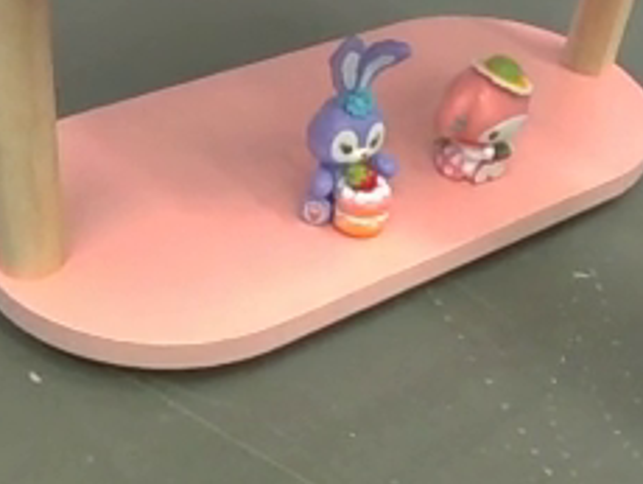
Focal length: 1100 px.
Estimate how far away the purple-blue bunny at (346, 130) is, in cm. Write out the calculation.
Physical size ≈ 3.4 cm
Endpoints: (308, 126), (383, 135)
Size in the image = √((383 − 308)² + (135 − 126)²) = 76 px
Depth = focal length × physical size ÷ size in the image = 1100 × 3.4 ÷ 76 = 49.2 cm
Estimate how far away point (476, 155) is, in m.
0.53
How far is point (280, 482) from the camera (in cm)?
43.6
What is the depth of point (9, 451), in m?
0.43
